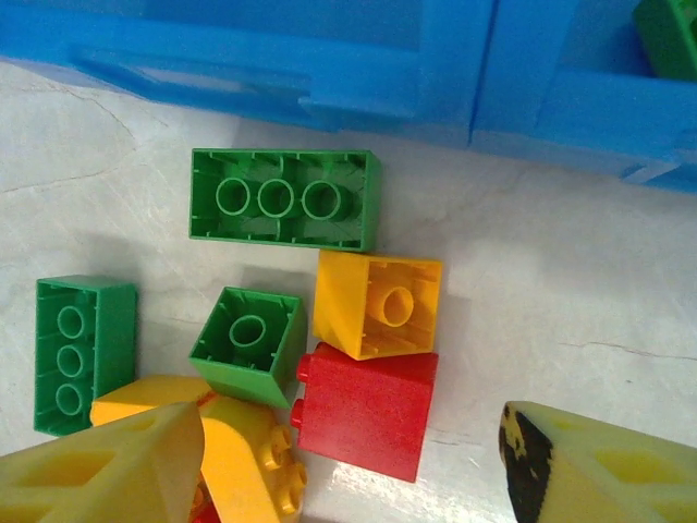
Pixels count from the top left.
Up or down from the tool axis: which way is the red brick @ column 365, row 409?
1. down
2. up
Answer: 1
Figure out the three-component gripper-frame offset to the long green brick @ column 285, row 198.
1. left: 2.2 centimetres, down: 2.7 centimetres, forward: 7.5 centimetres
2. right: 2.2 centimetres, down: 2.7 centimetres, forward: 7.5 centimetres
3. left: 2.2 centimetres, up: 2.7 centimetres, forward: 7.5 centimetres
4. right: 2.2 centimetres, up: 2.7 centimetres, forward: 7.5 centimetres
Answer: 3
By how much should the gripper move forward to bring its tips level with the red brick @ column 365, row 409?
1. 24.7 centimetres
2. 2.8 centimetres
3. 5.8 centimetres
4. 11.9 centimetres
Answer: 2
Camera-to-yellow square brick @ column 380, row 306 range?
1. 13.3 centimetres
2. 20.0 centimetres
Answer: 1
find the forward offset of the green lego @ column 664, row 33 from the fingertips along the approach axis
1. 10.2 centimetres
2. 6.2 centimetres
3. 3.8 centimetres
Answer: 2
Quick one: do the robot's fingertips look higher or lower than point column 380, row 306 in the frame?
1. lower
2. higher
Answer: 1
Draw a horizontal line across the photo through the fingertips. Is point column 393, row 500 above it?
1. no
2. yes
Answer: 1
